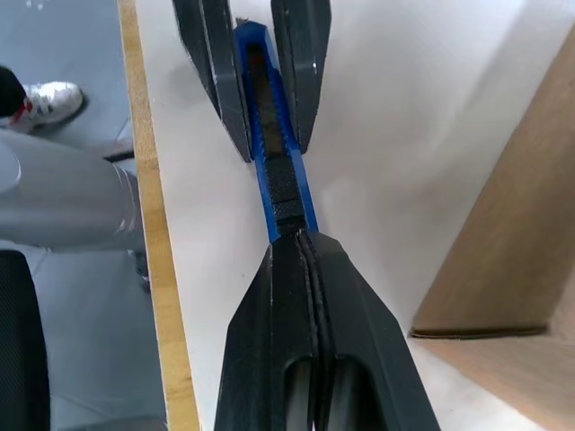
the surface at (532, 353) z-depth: 6 cm
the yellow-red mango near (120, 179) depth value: no yellow-red mango in this image
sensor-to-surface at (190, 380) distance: 10 cm
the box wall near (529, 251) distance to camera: 7 cm
